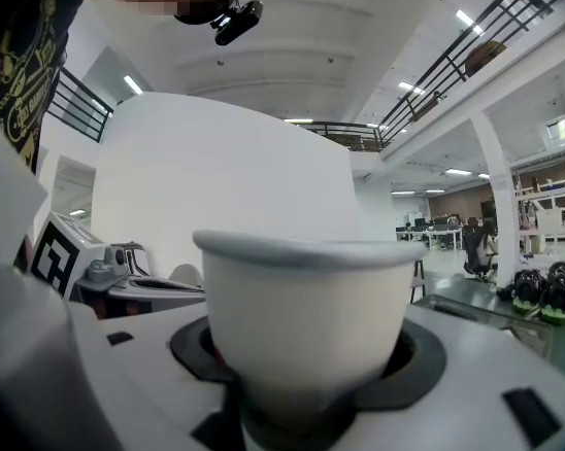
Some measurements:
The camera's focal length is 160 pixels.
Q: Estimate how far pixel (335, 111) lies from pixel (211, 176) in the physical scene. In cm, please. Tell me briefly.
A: A string stretched from pixel (211, 176) to pixel (335, 111) would measure 672 cm.
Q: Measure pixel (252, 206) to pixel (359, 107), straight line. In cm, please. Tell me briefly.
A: The segment joining pixel (252, 206) and pixel (359, 107) has a length of 544 cm.
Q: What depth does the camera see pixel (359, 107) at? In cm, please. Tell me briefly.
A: In this image, the depth of pixel (359, 107) is roughly 412 cm.
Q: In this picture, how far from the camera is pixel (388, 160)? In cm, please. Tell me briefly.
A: The camera is separated from pixel (388, 160) by 303 cm.
